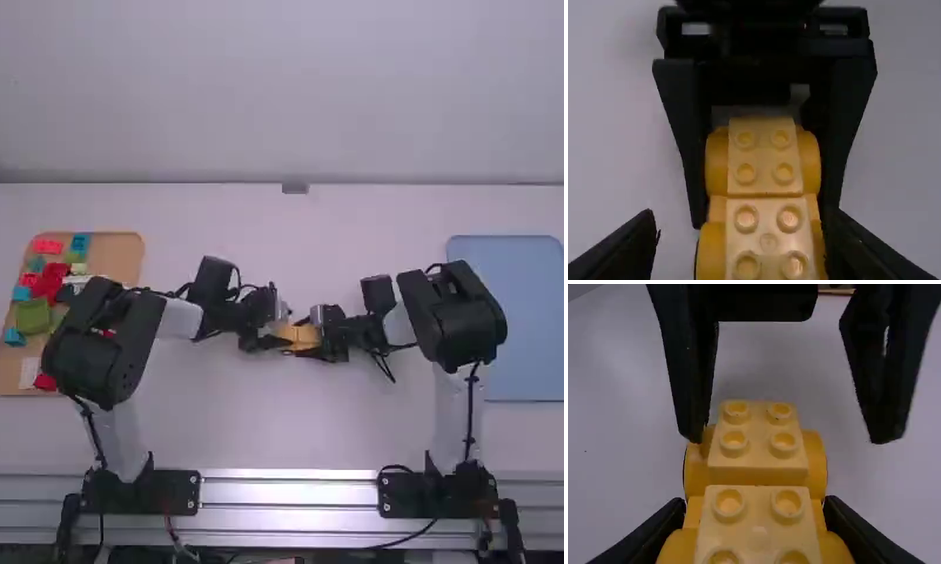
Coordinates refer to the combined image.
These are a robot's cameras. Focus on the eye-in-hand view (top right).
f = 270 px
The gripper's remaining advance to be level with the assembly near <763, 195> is 0.013 m.
